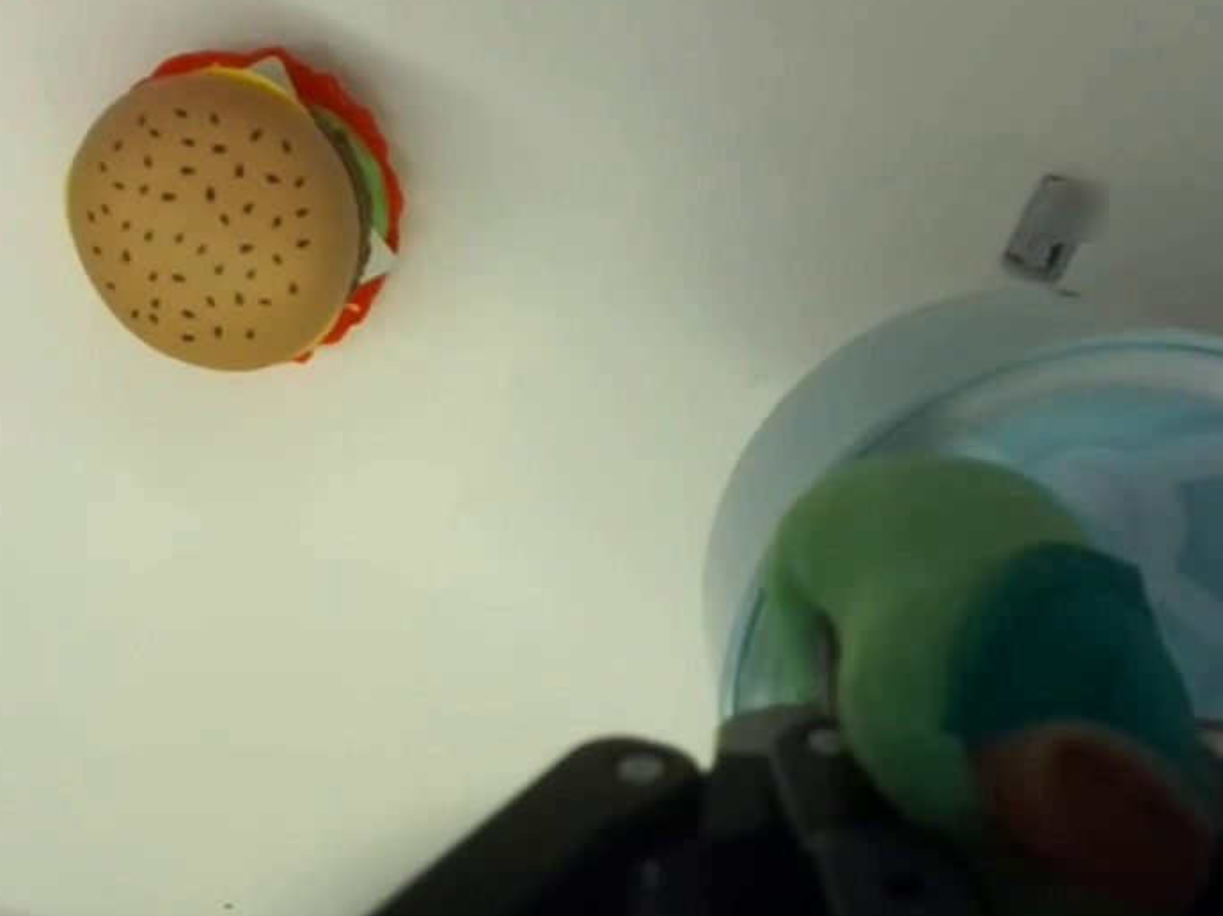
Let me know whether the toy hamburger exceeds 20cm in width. no
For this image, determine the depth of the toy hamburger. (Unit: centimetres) 29.1cm
